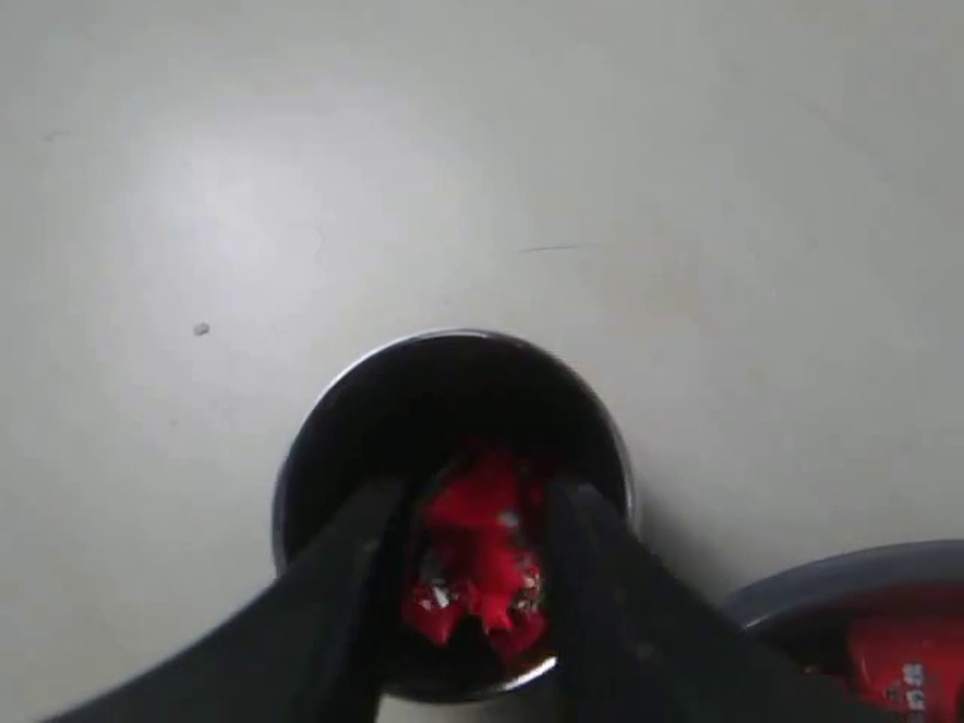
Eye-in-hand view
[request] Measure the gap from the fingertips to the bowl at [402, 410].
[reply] My estimate: 2.0 inches.
